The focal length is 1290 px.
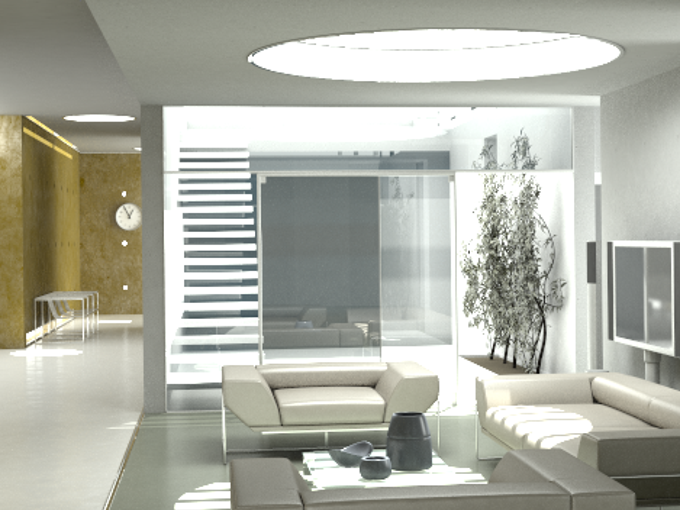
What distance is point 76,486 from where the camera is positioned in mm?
8032

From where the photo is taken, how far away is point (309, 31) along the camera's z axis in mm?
7317

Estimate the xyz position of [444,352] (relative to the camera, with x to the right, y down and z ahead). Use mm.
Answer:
(941, 880, 11569)

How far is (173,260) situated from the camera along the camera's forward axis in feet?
37.3

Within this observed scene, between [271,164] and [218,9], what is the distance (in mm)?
4853

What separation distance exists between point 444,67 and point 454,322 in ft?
9.20

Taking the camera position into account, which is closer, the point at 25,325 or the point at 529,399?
the point at 529,399

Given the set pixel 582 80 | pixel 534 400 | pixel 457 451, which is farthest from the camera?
pixel 582 80

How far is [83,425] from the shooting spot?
10.7 m

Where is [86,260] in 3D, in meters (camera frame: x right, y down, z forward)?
(-5.12, 0.10, 26.16)

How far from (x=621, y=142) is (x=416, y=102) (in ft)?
6.21

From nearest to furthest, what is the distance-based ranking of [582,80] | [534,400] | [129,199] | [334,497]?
1. [334,497]
2. [534,400]
3. [582,80]
4. [129,199]

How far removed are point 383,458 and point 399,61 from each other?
144 inches

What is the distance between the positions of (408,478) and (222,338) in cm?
463

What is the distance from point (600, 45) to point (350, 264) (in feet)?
11.6

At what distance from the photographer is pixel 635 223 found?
32.8ft

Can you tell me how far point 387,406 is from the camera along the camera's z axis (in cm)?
879

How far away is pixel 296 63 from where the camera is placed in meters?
9.21

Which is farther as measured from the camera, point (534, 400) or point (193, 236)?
point (193, 236)

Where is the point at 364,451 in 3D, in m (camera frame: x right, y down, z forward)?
(0.14, 1.14, 7.51)

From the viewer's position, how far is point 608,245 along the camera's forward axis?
9971mm

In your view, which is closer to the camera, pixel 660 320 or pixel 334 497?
pixel 334 497

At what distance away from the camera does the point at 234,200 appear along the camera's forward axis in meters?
11.4
